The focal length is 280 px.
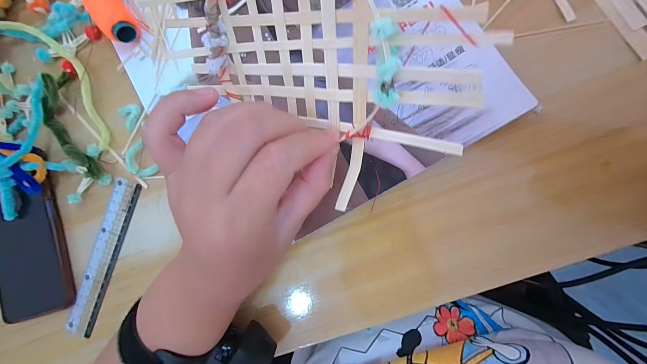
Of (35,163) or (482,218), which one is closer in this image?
(482,218)

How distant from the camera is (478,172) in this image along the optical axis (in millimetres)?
228

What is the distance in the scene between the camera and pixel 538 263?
8.45 inches

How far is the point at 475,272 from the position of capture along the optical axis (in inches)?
8.85

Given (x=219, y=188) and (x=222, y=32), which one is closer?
(x=219, y=188)

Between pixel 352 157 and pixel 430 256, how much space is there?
0.407 feet

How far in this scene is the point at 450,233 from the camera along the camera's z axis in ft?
0.753

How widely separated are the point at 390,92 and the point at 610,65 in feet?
0.713

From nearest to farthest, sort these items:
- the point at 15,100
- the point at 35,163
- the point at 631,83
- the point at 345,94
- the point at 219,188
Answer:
the point at 219,188
the point at 345,94
the point at 631,83
the point at 35,163
the point at 15,100

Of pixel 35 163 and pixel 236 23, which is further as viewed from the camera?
pixel 35 163

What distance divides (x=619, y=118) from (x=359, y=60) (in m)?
0.225

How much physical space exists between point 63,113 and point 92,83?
0.153 feet

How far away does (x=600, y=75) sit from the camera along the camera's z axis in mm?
218

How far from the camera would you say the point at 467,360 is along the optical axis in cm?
20.2

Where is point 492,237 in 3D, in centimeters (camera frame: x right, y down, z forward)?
(13.6, 4.4, 22.4)

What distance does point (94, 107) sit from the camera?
0.916 ft

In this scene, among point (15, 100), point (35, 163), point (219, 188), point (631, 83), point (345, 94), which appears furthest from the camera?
point (15, 100)

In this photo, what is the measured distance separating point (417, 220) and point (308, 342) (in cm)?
14.5

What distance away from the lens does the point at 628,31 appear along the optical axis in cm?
21.3

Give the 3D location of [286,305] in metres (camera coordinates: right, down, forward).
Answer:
(-0.033, 0.110, 0.248)

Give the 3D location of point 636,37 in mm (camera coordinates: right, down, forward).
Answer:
(239, -110, 212)

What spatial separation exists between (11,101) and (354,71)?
0.373 metres

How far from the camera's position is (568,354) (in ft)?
0.610
